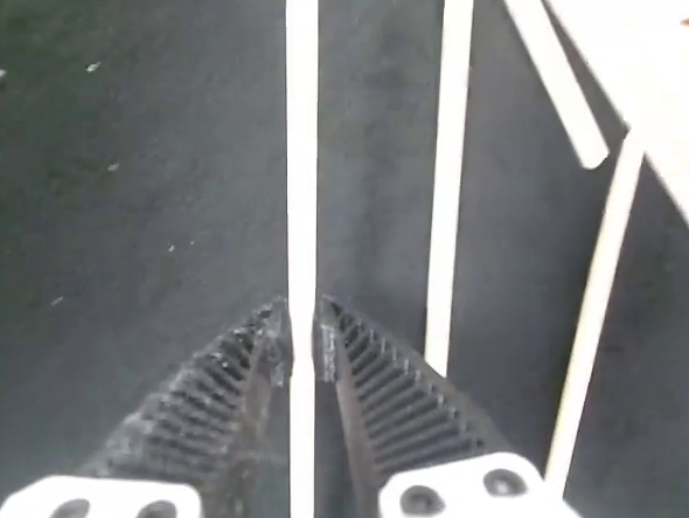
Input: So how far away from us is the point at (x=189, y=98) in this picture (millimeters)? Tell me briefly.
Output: In this image, the depth of the point at (x=189, y=98) is roughly 134 millimeters.
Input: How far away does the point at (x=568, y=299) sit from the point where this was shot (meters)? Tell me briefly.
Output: In camera coordinates, the point at (x=568, y=299) has a depth of 0.155 meters.
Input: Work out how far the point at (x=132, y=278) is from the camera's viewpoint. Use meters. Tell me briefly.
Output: The distance from the camera to the point at (x=132, y=278) is 0.138 meters.
